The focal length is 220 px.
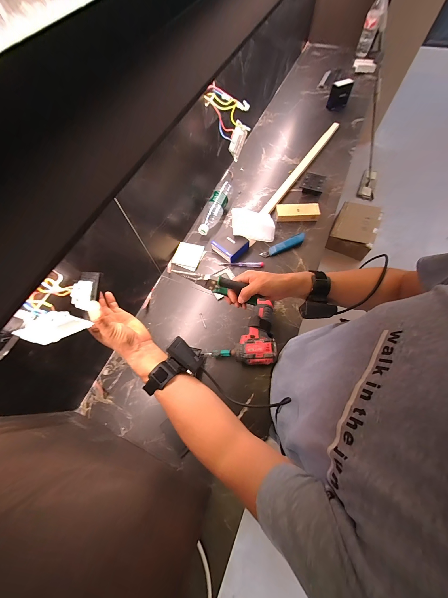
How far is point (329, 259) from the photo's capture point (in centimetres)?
176.8

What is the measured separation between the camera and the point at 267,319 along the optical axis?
1.876 ft

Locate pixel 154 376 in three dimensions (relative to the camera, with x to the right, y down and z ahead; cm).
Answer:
(-12.1, 13.5, 37.8)

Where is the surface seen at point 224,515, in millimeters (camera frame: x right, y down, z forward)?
(2, 448, 448)

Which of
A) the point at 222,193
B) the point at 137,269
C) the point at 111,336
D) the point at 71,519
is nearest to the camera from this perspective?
the point at 71,519

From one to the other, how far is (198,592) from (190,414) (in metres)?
0.372

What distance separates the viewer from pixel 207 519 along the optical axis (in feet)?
1.439

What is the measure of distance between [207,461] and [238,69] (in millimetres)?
1059

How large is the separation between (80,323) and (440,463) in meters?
0.451

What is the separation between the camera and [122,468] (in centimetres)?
40.0

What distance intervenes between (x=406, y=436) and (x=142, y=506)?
382mm

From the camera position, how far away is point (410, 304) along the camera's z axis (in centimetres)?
27.4

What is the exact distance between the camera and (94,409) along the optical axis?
552 millimetres

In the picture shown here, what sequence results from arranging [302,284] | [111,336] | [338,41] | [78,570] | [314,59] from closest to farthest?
[78,570]
[111,336]
[302,284]
[314,59]
[338,41]

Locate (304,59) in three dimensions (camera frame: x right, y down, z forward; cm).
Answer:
(45.3, -135.4, 122.4)

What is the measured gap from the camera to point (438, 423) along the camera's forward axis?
0.549 feet

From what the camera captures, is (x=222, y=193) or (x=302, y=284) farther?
(x=222, y=193)

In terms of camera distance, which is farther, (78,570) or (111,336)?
(111,336)

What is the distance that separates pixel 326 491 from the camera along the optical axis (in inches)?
8.90

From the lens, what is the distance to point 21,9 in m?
0.237

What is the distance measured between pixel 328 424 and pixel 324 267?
5.621 ft

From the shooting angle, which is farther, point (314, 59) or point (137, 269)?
point (314, 59)

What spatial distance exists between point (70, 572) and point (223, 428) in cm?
20.8
